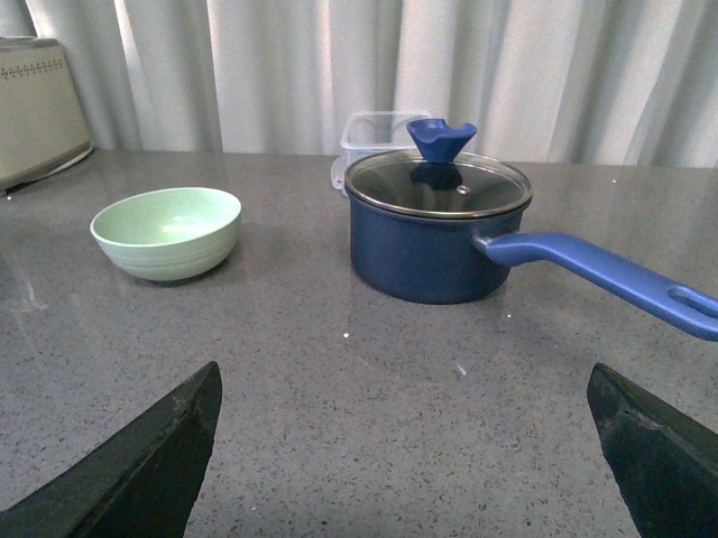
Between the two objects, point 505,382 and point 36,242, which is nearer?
point 505,382

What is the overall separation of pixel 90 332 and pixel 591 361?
0.39 metres

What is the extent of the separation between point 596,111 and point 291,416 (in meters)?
0.73

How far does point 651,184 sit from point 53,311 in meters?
0.78

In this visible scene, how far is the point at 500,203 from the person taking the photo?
0.36 meters

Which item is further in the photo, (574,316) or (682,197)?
(682,197)

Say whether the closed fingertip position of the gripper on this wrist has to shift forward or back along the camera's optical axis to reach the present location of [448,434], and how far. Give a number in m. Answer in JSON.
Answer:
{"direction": "forward", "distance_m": 0.171}

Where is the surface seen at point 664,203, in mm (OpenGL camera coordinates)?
(418, 97, -606)

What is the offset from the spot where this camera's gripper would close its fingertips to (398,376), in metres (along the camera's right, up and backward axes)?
(0.020, -0.049, -0.215)

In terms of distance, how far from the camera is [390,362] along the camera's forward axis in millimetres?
327

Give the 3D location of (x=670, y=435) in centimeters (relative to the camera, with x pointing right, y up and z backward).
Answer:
(5.4, -2.8, -7.6)

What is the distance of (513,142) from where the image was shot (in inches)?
29.52

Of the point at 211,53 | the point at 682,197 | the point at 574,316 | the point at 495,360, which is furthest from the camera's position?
the point at 211,53

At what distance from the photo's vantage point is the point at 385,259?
0.38m

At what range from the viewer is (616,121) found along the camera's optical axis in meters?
0.73

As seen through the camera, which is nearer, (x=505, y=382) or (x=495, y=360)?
(x=505, y=382)

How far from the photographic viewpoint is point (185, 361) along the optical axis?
1.074ft

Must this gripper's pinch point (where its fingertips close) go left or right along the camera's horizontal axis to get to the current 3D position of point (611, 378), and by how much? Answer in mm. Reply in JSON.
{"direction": "right", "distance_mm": 45}

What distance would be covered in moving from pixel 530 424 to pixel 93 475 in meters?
0.27

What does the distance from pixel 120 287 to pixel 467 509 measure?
1.145 feet

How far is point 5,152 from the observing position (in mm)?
601

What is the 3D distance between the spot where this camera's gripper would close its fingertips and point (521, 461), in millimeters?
197

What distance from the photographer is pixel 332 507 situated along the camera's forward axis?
0.762 feet

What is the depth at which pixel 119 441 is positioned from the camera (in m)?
0.07

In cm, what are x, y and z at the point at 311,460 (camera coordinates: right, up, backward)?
(-2.8, -10.7, -25.6)

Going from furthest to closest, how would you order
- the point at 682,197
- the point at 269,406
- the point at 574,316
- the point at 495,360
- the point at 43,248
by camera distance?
the point at 682,197, the point at 43,248, the point at 574,316, the point at 495,360, the point at 269,406

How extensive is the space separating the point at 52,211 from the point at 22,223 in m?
0.04
